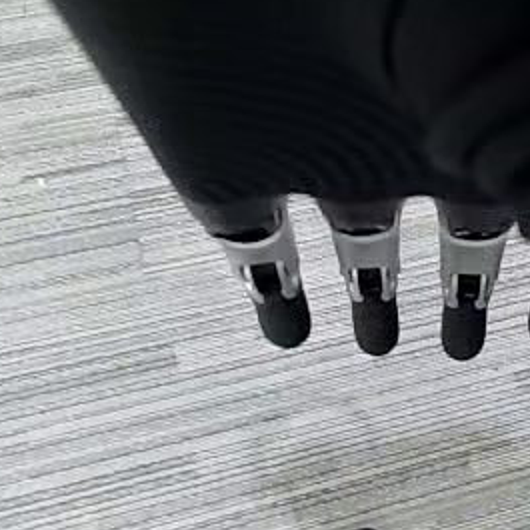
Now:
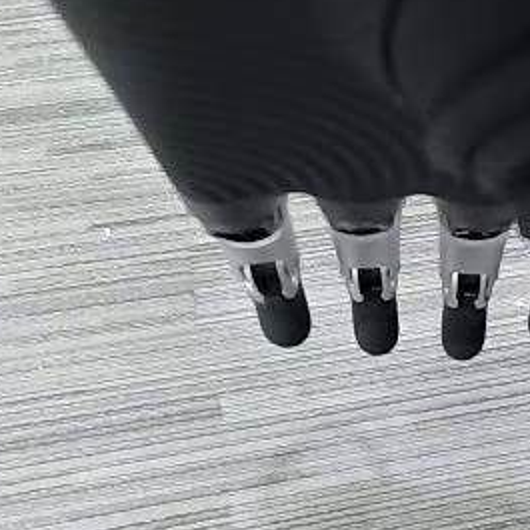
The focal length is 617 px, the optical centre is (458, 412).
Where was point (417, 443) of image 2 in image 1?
[378, 379]
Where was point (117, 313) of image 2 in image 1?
[58, 266]
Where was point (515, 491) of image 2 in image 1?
[478, 419]
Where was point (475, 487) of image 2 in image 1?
[438, 418]
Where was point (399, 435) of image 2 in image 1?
[360, 373]
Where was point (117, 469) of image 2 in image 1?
[73, 423]
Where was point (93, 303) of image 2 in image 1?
[32, 257]
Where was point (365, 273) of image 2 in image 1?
on the gripper
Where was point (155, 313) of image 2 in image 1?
[98, 264]
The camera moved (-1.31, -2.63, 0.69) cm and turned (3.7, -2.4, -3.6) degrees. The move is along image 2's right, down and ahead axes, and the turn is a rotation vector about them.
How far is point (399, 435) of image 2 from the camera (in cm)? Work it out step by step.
Match in image 1: (360, 373)
Lens distortion: small
With the camera's turn undone = (360, 373) rotated by (-3.7, 2.4, 3.6) degrees = (388, 408)
Shift in y = 408 − 435 = -27 px
Pixels from centre = 408 − 412 = -4 px
Depth = (focal length × move down − pixels from centre × move ahead) / shift = (617 × (-2.63) − (-4) × 0.69) / (-27) = (-1622.71 − (-2.76)) / (-27) = -1619.95 / (-27) = 60.0 cm
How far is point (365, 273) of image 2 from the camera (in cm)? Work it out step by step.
Match in image 1: it moves with the camera, so can't triangulate
Depth ≈ 18.7 cm
